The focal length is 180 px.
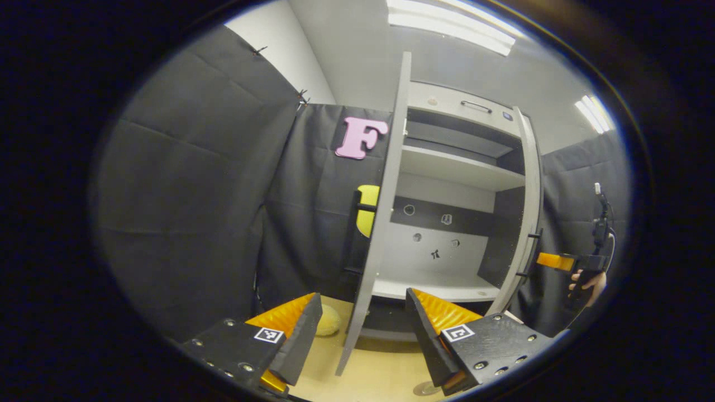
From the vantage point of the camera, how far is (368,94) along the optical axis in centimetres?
248.0

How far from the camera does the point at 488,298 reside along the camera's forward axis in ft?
1.233

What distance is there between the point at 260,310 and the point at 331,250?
70.4 cm

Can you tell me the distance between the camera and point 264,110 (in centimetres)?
80.7

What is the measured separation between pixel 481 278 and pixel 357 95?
3.277 meters

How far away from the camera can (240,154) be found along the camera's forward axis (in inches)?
28.49

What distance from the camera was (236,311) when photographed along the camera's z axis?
63.1cm

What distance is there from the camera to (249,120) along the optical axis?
0.722 metres

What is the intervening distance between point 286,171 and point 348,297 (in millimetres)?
927

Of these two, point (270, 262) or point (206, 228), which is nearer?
point (206, 228)

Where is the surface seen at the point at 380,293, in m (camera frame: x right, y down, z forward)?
(0.062, 0.282, 0.438)

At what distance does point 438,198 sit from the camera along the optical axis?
0.694 metres

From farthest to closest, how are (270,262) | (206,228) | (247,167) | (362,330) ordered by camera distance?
(270,262) → (247,167) → (206,228) → (362,330)

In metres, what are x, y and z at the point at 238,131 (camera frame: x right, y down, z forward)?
(-0.595, -0.416, 0.675)

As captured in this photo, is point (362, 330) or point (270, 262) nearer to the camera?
point (362, 330)

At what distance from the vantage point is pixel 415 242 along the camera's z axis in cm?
69.8

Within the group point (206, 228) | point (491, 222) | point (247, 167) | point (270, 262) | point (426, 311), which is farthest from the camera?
point (270, 262)

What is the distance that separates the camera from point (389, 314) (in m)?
0.585

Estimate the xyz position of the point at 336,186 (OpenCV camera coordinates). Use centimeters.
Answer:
(-12.3, -12.2, 101.6)

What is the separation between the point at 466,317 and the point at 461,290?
1.788ft

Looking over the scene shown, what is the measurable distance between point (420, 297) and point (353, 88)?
3.234m

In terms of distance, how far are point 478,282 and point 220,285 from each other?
45.34 inches
